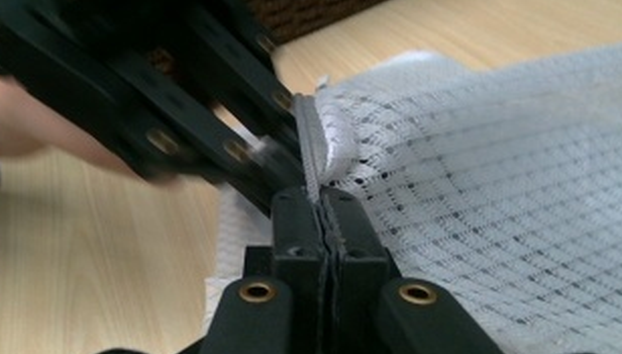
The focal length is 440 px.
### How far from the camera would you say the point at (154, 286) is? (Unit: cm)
Close to 23.2 cm.

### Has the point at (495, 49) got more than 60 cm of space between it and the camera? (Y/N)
N.

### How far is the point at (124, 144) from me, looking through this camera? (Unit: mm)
Close to 123 mm.

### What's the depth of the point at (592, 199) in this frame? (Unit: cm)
Around 20.5 cm.

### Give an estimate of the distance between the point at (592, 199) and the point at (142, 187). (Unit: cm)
It comes to 25.1 cm.

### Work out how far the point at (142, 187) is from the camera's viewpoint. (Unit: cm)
The point at (142, 187) sits about 28.7 cm away.

